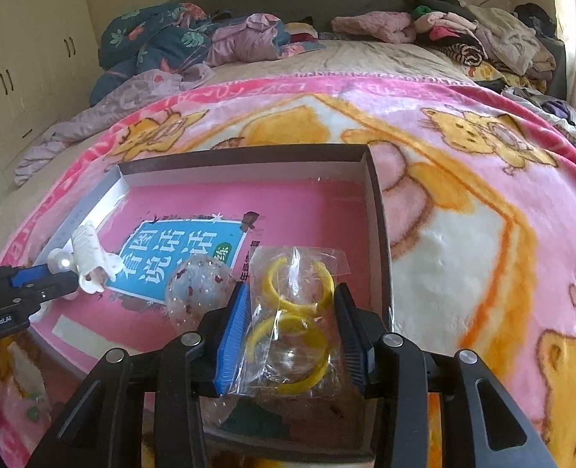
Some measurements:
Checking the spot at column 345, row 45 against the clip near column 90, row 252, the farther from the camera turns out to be the spot at column 345, row 45.
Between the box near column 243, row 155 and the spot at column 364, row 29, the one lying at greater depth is the spot at column 364, row 29.
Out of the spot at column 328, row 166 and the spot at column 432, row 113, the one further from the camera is the spot at column 432, row 113.
